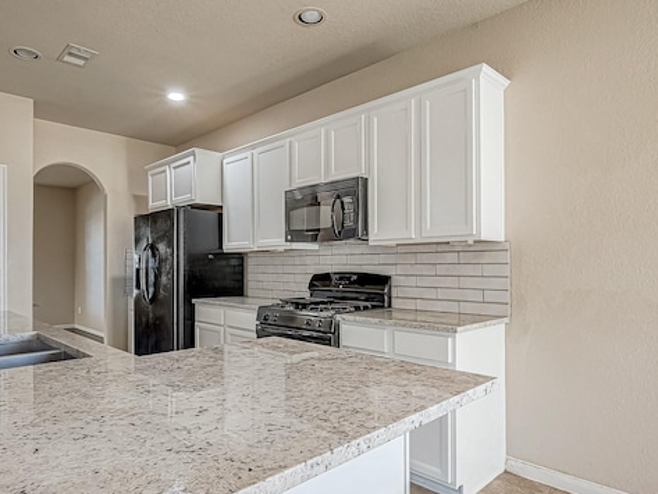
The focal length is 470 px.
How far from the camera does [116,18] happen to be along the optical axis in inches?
111

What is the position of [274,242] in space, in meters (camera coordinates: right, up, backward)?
(-0.45, 0.03, -3.80)

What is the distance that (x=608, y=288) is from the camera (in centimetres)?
248

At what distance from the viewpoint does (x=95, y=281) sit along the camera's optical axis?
25.1ft

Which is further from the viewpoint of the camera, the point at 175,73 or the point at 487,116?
the point at 175,73

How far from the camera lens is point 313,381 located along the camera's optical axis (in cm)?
113

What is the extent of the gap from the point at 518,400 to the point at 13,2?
12.1ft

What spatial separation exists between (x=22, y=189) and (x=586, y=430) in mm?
4581

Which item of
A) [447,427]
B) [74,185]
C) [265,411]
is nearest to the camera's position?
[265,411]

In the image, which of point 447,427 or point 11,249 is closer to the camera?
point 447,427

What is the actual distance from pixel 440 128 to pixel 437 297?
105 centimetres

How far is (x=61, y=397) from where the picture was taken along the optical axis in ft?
3.19

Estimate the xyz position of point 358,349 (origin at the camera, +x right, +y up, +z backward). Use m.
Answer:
(0.17, -0.61, -2.76)

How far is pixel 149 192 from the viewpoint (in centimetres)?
496

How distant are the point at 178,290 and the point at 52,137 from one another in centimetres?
225

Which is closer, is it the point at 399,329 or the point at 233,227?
the point at 399,329

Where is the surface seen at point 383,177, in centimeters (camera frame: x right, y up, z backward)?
(34, 44, -304)

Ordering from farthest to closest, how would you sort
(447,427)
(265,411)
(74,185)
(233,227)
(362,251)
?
(74,185), (233,227), (362,251), (447,427), (265,411)

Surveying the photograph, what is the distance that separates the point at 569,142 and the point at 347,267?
5.51ft

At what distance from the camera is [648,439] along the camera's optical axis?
2.33m

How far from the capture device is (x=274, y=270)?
4285mm

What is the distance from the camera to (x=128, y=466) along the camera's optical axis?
645 millimetres

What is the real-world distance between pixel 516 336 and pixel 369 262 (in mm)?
1129
